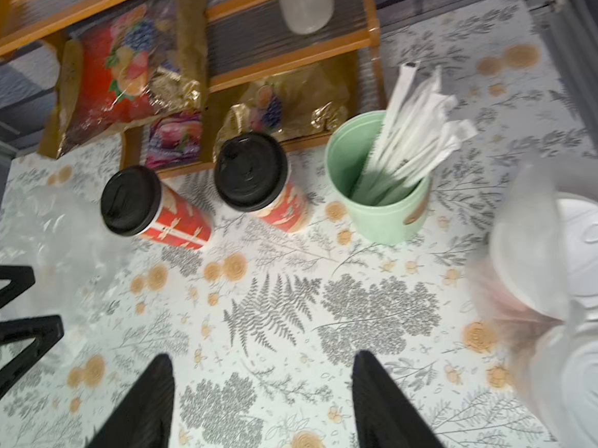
How far the fingers are from the green straw cup (cm)?
Approximately 32.2 centimetres

What forward distance along the gripper's axis separates the fingertips from the glossy round black lid @ (252, 162) (cm)?
Approximately 28.3 centimetres

Relative to my fingertips, how far to the side is the glossy round black lid @ (252, 162) (cm)?
Left by 1.0 centimetres

